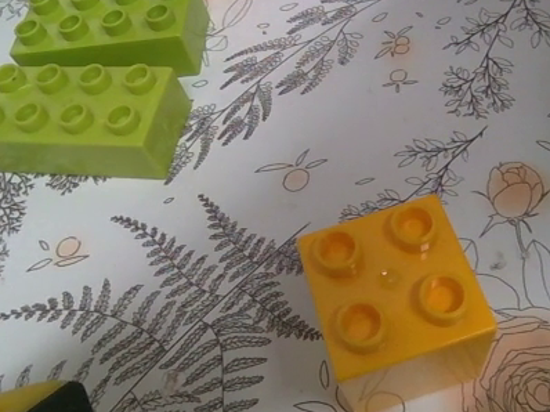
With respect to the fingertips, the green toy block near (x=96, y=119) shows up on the left side of the frame.
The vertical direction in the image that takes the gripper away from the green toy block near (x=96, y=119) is down.
